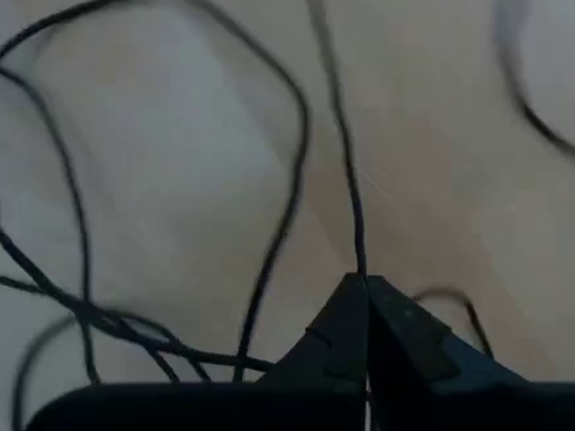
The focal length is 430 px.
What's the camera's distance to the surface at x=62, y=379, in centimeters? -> The surface at x=62, y=379 sits about 15.7cm away.
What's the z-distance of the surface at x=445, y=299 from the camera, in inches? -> It's about 5.6in away.
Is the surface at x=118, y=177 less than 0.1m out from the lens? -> nope
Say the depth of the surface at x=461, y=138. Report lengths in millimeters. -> Roughly 138mm.
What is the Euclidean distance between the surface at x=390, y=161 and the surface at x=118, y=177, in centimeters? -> My estimate is 9.2cm.
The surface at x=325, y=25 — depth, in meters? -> Around 0.138m.
